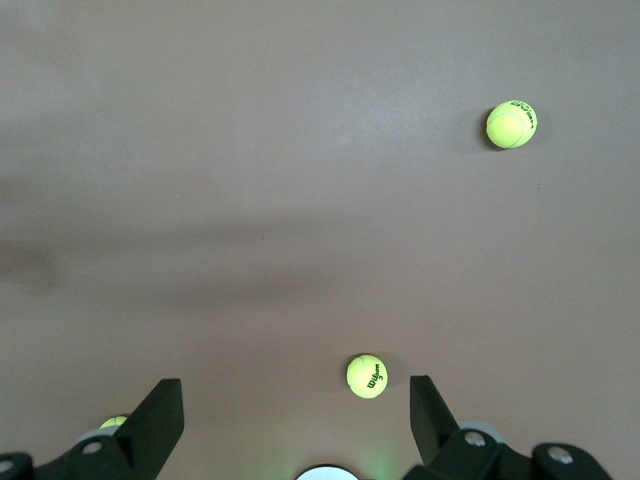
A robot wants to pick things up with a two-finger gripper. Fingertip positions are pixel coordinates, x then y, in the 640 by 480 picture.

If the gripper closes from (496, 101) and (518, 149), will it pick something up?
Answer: Yes

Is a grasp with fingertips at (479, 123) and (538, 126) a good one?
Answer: Yes

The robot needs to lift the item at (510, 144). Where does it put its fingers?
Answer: [[505, 95], [511, 154]]

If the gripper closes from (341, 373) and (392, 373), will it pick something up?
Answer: Yes

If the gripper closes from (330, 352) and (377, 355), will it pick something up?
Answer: No

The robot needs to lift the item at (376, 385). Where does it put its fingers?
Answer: [[341, 376], [391, 370]]

